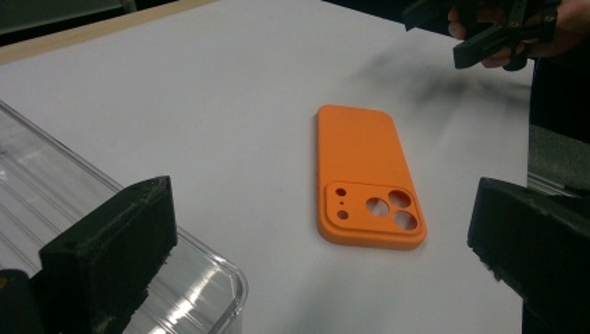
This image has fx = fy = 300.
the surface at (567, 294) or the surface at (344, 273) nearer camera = the surface at (567, 294)
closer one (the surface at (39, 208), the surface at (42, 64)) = the surface at (39, 208)
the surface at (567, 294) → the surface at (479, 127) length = 31 cm
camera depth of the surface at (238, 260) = 19 cm
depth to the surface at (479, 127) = 33 cm
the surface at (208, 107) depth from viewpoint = 30 cm
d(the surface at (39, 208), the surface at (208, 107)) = 16 cm
